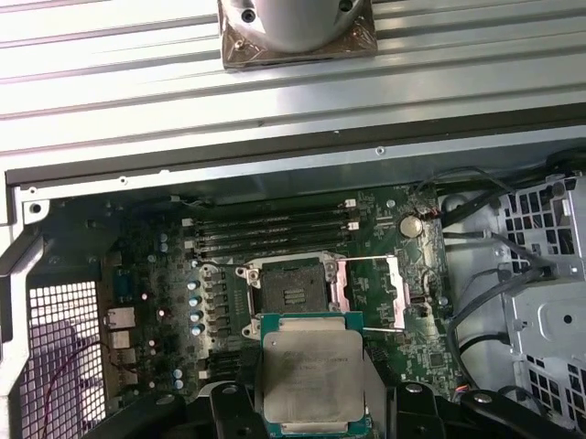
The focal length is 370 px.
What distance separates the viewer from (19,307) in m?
0.206

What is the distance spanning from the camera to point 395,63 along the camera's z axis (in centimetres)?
37.3

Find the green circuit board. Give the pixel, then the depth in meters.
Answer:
[412,358], 0.328 meters

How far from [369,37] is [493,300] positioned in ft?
0.941

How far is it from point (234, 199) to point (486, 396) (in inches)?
10.73

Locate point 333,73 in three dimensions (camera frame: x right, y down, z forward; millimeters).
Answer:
(44, -155, 374)

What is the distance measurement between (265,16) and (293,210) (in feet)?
0.586

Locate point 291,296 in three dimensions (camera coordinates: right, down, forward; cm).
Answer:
(0.1, 6.7, 33.1)

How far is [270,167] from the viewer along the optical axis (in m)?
0.193

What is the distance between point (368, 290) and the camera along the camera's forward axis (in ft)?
1.093

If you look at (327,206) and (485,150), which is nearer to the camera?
(485,150)

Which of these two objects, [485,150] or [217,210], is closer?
[485,150]

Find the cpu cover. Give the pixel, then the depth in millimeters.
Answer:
(341,293), 323 millimeters

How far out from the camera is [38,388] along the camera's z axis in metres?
0.226

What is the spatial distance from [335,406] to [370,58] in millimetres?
338

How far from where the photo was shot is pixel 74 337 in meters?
0.266

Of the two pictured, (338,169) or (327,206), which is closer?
(338,169)

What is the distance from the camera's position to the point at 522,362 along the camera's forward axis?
33.6 cm

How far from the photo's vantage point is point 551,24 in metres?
0.366
